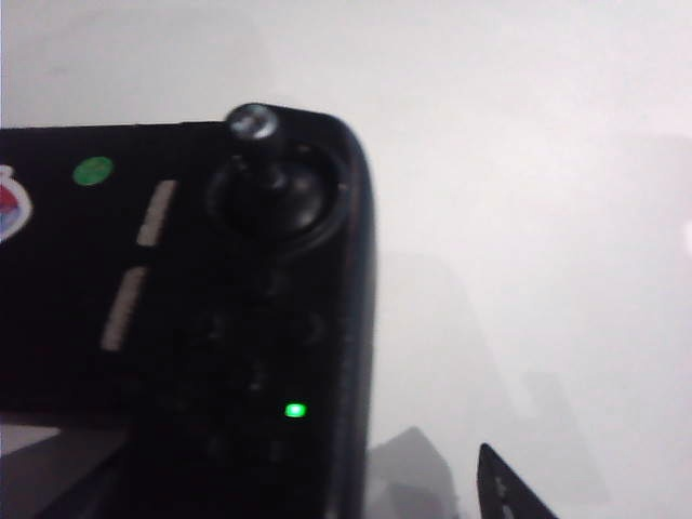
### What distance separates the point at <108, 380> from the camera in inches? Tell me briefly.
Somewhere near 3.8in.

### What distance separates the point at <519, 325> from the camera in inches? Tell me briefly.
Somewhere near 4.9in.

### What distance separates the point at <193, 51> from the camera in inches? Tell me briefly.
Somewhere near 7.7in.

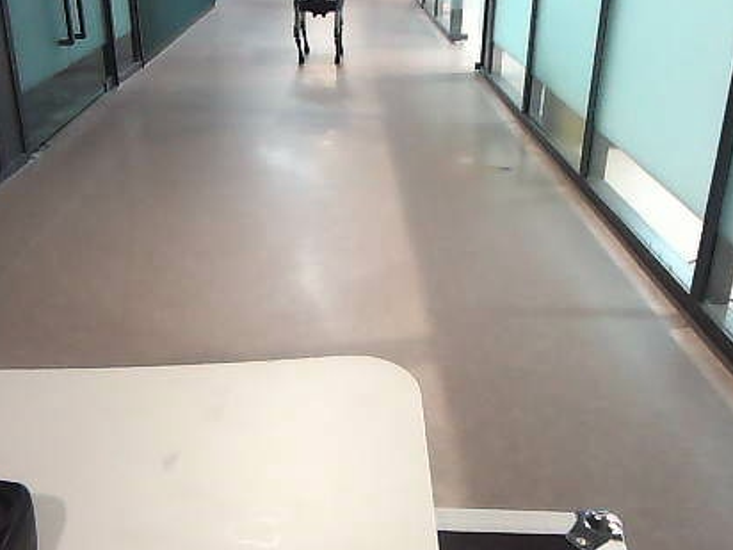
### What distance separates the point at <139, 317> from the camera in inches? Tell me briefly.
Somewhere near 86.4in.

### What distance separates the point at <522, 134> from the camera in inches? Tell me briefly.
Somewhere near 158.1in.

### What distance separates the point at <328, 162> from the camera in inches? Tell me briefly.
Somewhere near 138.4in.

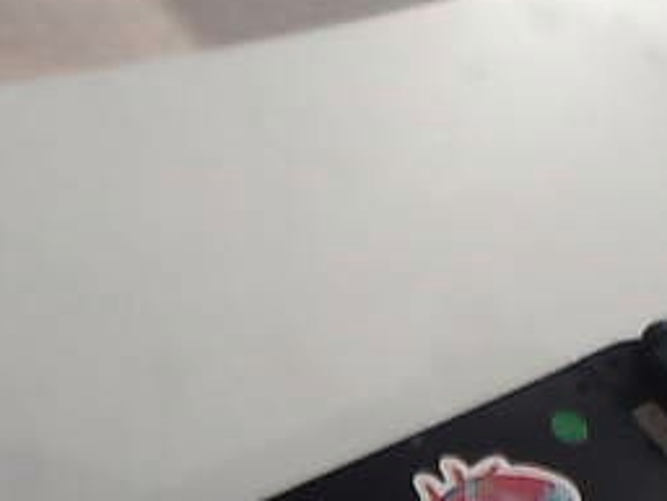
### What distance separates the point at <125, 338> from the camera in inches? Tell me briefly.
Somewhere near 13.4in.

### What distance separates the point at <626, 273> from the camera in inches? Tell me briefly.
Somewhere near 15.9in.

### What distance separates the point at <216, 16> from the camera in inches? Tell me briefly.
Somewhere near 65.0in.

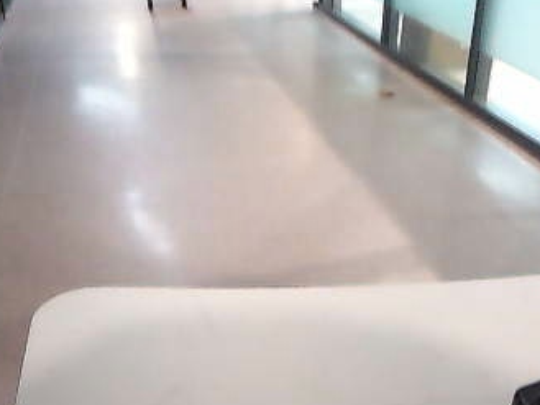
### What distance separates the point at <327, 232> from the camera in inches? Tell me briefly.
Somewhere near 90.8in.

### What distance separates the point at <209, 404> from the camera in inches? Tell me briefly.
Somewhere near 19.4in.

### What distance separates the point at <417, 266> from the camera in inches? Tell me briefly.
Somewhere near 83.5in.

